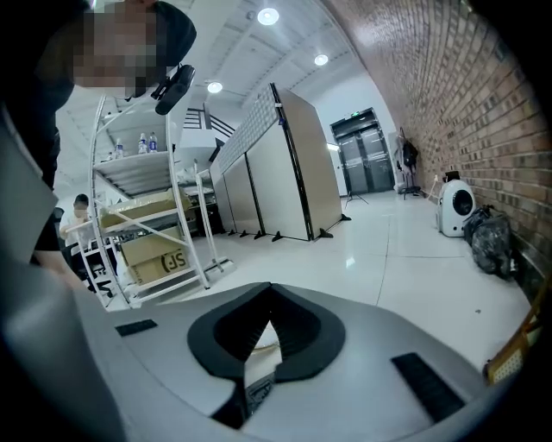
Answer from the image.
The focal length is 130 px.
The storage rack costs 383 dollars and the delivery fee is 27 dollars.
[request] Which one is closer up, the point at (355, 185) or the point at (320, 262)?
[reply] point at (320, 262)
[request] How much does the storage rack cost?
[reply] 383 dollars
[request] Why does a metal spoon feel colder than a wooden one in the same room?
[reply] Metal conducts heat away from your hand faster than wood does.
[request] What's the range from the camera to the cardboard box at pixel (164, 256), in centimeters? Just the number.
[reply] 70
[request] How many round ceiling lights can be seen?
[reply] Three
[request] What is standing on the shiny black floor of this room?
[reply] The floor is actually white, and a shelving rack and some tall partition panels stand on it.
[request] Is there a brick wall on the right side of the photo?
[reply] Yes, a brick wall runs along the right side.
